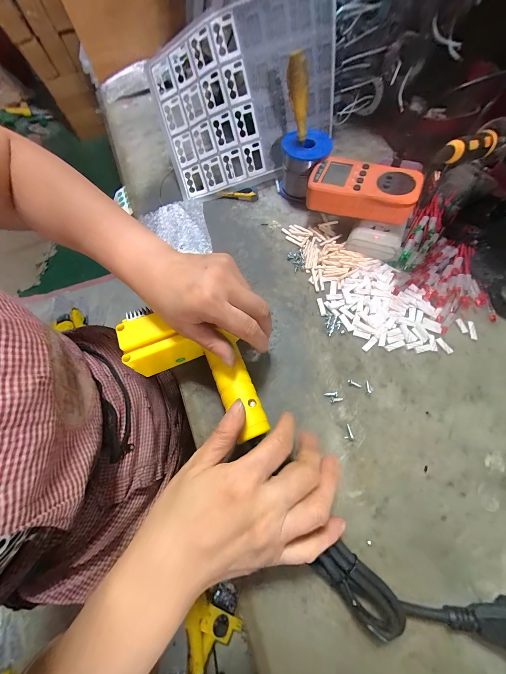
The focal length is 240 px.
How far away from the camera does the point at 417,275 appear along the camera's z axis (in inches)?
11.50

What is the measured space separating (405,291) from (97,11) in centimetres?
69.4

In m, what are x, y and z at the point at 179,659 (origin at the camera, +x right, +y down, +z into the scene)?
(-0.198, 0.873, 0.641)

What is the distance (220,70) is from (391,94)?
312 mm

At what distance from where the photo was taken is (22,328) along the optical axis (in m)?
0.190

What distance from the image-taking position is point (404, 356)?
262mm

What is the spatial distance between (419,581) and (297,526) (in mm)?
127

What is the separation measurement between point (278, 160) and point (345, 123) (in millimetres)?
207

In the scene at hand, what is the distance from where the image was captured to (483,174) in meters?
0.359

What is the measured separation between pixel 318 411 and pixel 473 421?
0.151m

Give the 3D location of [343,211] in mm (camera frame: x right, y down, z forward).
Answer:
(116, -161, 304)

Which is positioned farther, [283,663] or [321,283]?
[321,283]

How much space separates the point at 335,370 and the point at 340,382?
0.044 ft

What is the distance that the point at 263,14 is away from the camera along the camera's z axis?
27.7 cm

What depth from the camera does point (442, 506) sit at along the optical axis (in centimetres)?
20.7

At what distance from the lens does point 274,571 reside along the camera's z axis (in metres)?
0.193

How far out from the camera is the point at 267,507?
15.3cm

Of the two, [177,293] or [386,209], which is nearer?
[177,293]

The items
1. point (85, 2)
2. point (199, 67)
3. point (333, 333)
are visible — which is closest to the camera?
point (333, 333)

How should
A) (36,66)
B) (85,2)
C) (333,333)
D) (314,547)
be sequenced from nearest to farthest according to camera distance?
1. (314,547)
2. (333,333)
3. (85,2)
4. (36,66)

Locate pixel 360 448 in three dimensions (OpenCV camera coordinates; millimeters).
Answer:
(103, 106, 227)

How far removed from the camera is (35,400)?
0.184m

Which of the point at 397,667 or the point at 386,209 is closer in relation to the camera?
the point at 397,667
